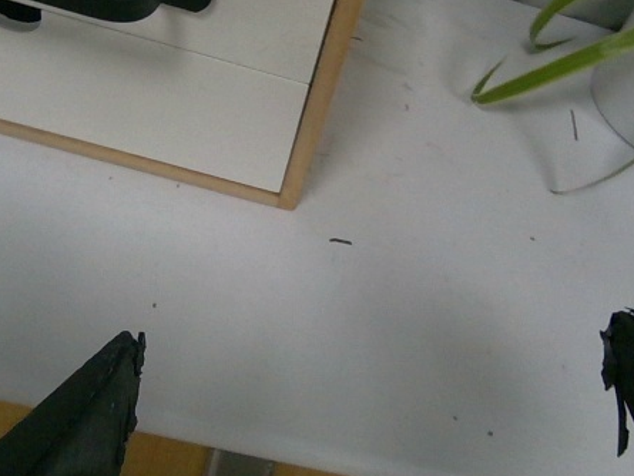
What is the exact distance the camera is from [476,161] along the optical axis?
45.8cm

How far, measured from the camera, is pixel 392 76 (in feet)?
1.609

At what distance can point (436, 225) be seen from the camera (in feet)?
1.362

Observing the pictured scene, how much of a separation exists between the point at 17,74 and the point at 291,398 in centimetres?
24.5

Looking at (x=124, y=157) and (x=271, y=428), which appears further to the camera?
(x=124, y=157)

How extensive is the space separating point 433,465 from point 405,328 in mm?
81

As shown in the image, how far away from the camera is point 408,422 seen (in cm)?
33.5

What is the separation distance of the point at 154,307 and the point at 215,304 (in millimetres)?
36

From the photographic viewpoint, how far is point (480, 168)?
1.491ft

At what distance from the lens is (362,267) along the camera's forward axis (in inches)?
15.06

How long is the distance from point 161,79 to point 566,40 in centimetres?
44.6

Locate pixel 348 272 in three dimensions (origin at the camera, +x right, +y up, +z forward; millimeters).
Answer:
(21, -23, 377)

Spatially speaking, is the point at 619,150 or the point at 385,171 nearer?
the point at 385,171

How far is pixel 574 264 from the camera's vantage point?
1.392 ft

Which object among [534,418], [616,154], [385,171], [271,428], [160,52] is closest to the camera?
[160,52]

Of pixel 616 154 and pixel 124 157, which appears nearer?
pixel 124 157

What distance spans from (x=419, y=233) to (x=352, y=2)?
200 mm

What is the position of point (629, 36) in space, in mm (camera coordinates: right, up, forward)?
(219, 142, 394)

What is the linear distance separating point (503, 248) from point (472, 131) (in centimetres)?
11.3

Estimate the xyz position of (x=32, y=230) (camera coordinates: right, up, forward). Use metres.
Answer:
(-0.174, 0.005, 0.342)

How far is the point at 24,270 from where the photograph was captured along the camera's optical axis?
0.329 meters

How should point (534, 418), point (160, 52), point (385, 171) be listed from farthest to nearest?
point (385, 171), point (534, 418), point (160, 52)

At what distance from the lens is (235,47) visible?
27.5cm
